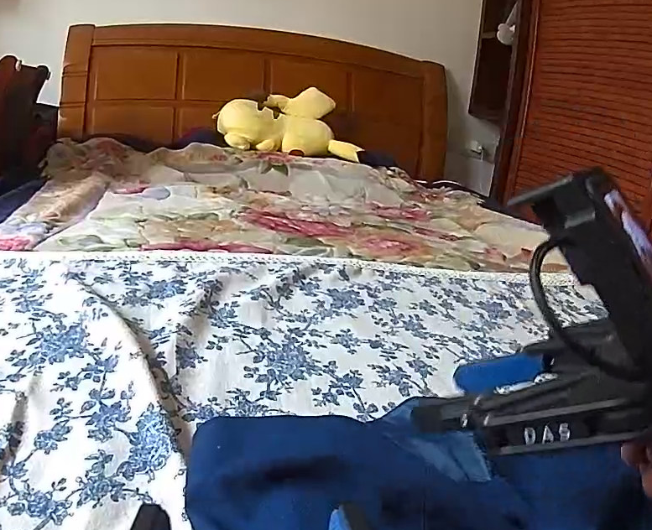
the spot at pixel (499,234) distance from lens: 4.0ft
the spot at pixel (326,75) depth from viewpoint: 6.2ft
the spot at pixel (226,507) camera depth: 0.8ft
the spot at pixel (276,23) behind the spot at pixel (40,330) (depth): 4.7ft
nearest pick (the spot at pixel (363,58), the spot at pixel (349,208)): the spot at pixel (349,208)
